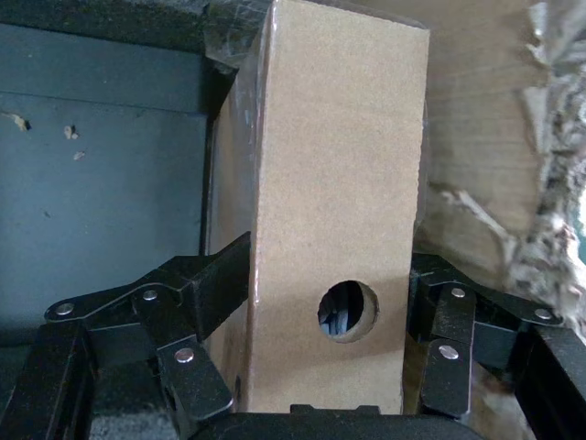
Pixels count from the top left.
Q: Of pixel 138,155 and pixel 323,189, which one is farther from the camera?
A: Looks like pixel 138,155.
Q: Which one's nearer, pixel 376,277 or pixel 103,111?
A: Pretty sure it's pixel 376,277.
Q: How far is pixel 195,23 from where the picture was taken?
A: That's 22.3 cm.
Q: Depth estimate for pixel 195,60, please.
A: It's about 28.1 cm away.
